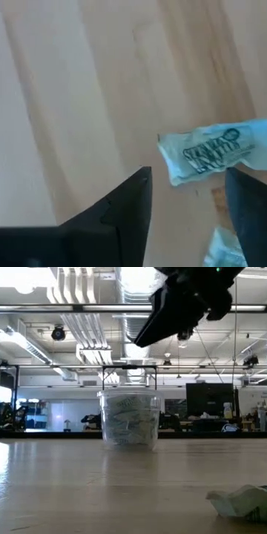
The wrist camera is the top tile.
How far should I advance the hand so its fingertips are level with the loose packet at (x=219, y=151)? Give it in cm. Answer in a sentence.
The fingertips would draw even with the loose packet at (x=219, y=151) after a forward move of 1.8 centimeters.
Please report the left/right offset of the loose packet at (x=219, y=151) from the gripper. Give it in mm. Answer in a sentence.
For the fingers to line up with the loose packet at (x=219, y=151), the hand should shift 17 millimeters to the right.
